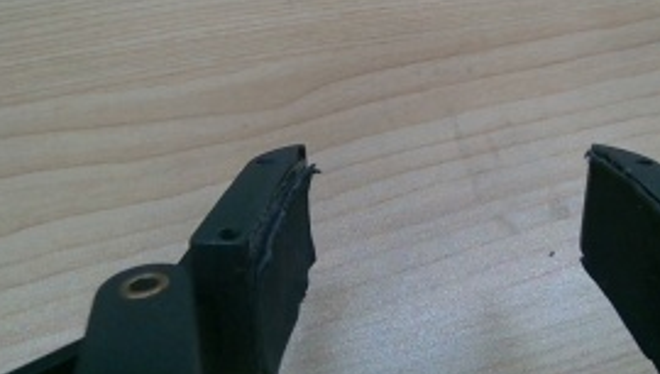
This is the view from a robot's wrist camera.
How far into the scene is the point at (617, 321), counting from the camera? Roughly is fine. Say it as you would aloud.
Twelve centimetres.
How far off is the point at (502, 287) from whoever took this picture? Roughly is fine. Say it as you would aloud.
Thirteen centimetres.
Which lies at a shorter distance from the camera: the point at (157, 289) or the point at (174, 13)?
The point at (157, 289).
